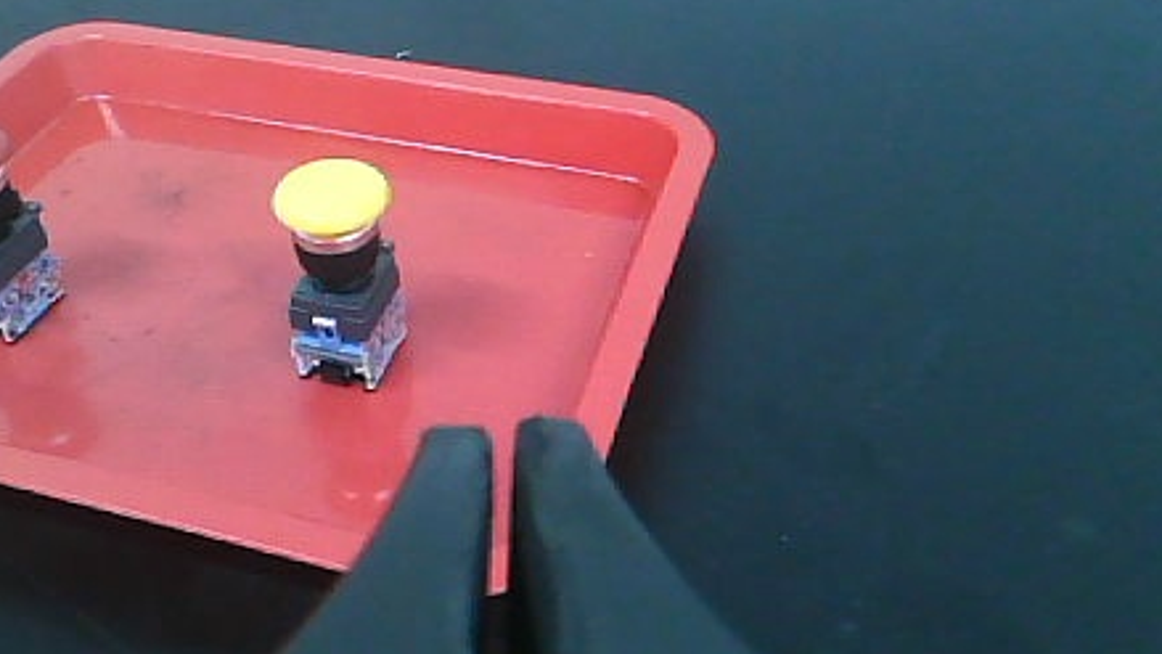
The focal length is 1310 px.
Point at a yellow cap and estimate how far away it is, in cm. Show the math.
Position in the image: (332, 197)
Opposite edges: (273, 198), (390, 198)
Size in pixels = 390 − 273 = 117 px
True size ≈ 3.9 cm
Depth = focal length × true size / size in pixels = 1310 × 3.9 / 117 = 43.7 cm
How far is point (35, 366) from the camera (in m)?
0.480
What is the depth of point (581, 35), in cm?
66.6
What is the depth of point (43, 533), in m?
0.422
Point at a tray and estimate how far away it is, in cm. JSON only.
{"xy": [157, 406], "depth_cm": 46.1}
